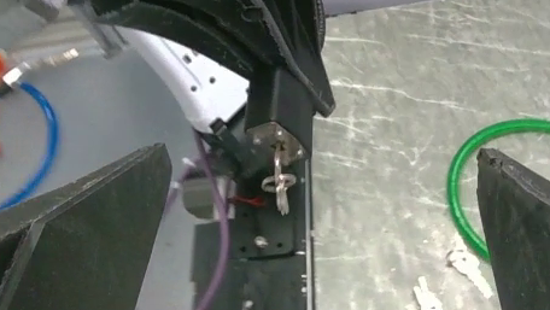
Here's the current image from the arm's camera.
<question>Along the gripper's pointing direction, would the key at <462, 259> lie beyond a 0.053 meters advance? Answer yes or no.</question>
<answer>yes</answer>
<question>Whether the key at <462, 259> is to the gripper's right. Answer yes or no.</question>
<answer>yes</answer>
